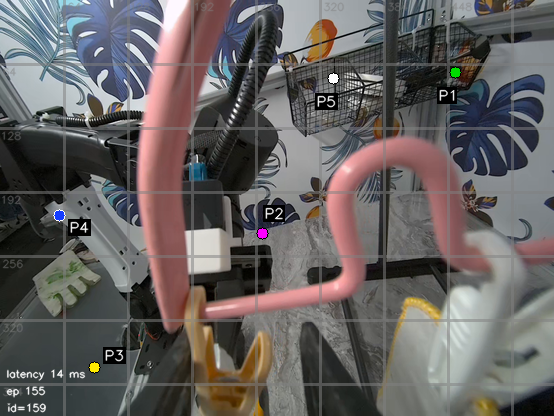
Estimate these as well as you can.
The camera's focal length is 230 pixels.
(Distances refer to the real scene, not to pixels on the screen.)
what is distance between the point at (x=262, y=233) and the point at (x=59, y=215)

49.7 centimetres

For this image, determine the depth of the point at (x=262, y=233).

72.6 centimetres

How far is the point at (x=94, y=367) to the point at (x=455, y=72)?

95.5 centimetres

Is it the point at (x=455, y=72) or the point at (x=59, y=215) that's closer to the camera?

The point at (x=59, y=215)

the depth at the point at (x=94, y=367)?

45.8 centimetres

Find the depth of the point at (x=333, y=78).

58.0 centimetres

